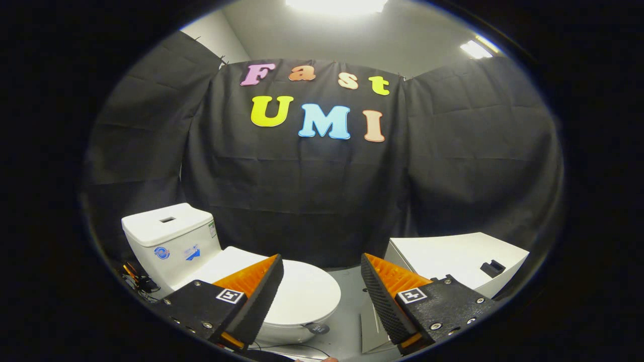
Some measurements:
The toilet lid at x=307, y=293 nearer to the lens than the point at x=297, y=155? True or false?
true
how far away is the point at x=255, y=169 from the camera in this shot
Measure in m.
1.035 metres
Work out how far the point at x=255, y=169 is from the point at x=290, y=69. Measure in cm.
110.6 centimetres
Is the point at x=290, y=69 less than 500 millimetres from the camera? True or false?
false
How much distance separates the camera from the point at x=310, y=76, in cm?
112.1 centimetres
